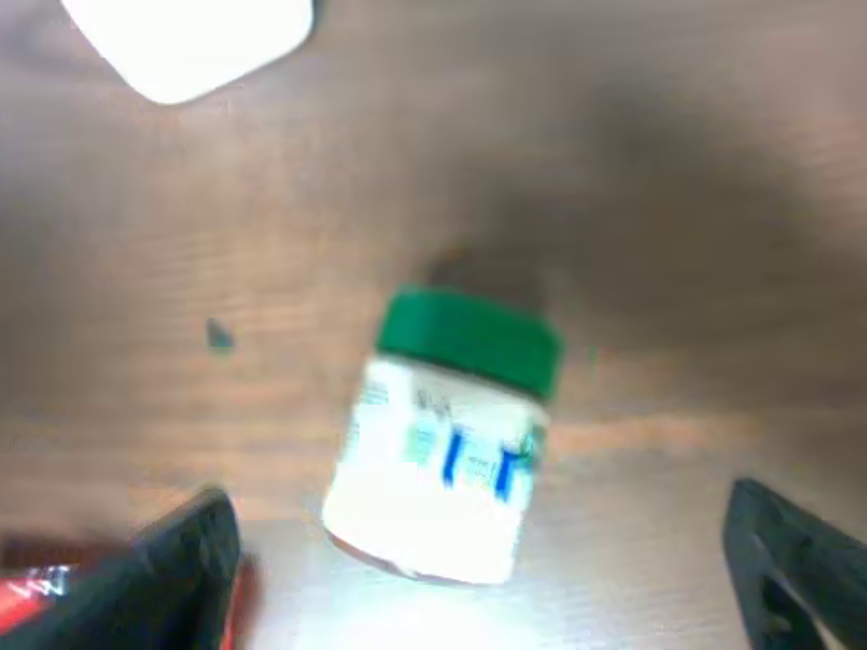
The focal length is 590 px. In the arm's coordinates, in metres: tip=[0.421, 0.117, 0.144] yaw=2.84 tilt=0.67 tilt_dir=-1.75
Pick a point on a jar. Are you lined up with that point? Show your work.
Jar: at (428, 495)
Where the gripper would land if lowered vertically: (496, 501)
Gap right in the picture ~ -0.020 m
Gap up in the picture ~ 0.001 m
Picture right, in the arm's axes = (cos(yaw), sin(yaw)) = (cos(2.84), sin(2.84)) = (-0.955, 0.297)
Picture up, in the arm's axes = (-sin(yaw), cos(yaw)) = (-0.297, -0.955)
Move = gap right * picture right + gap up * picture up = -0.020 * (-0.955, 0.297) + 0.001 * (-0.297, -0.955) = (0.019, -0.007) m
New position = tip + move = (0.421, 0.117) + (0.019, -0.007) = (0.440, 0.110) m
Distance to move = sqrt(0.019**2 + (-0.007)**2) = 0.02025 m
Lined up (within 0.02 m)? 0.02025 >= 0.02, so no
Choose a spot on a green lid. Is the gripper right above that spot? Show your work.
Green lid: at (448, 327)
Where the gripper would land if lowered vertically: (496, 501)
Gap right in the picture ~ -0.015 m
Gap up in the picture ~ 0.054 m
Picture right, in the arm's axes = (cos(yaw), sin(yaw)) = (cos(2.84), sin(2.84)) = (-0.955, 0.297)
Picture up, in the arm's axes = (-sin(yaw), cos(yaw)) = (-0.297, -0.955)
Move = gap right * picture right + gap up * picture up = -0.015 * (-0.955, 0.297) + 0.054 * (-0.297, -0.955) = (-0.002, -0.056) m
New position = tip + move = (0.421, 0.117) + (-0.002, -0.056) = (0.419, 0.061) m
Distance to move = sqrt((-0.002)**2 + (-0.056)**2) = 0.056 m
Lined up (within 0.02 m)? 0.056 >= 0.02, so no
